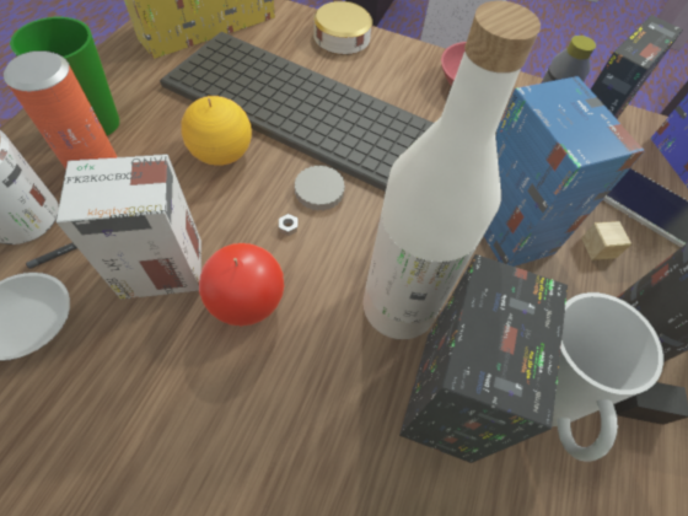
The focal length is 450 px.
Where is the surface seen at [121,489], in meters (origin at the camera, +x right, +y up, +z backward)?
(-0.177, -0.184, -0.362)

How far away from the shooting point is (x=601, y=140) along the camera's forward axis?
36.7 cm

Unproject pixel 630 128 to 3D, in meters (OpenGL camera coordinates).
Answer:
(0.403, 0.182, -0.621)

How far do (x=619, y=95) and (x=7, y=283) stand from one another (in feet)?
2.019

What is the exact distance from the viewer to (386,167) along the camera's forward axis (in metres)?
0.533

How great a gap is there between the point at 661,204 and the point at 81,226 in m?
0.619

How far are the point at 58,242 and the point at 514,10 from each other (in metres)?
0.471

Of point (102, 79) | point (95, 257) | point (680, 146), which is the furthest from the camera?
point (680, 146)

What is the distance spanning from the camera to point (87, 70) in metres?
0.481

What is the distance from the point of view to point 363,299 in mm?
461

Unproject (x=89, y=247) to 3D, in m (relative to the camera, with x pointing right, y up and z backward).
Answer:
(-0.204, 0.008, -0.367)

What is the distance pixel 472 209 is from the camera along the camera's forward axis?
274 millimetres

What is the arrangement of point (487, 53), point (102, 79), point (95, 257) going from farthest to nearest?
point (102, 79) → point (95, 257) → point (487, 53)

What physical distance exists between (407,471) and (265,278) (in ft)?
0.670

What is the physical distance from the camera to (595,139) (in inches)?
14.45

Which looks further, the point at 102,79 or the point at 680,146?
the point at 680,146

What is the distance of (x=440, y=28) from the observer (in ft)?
5.648

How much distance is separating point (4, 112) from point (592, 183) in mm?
2023

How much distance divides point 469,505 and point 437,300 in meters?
0.171

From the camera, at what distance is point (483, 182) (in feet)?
0.871

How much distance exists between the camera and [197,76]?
0.597 metres

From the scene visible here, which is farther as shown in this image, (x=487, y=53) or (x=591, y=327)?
(x=591, y=327)
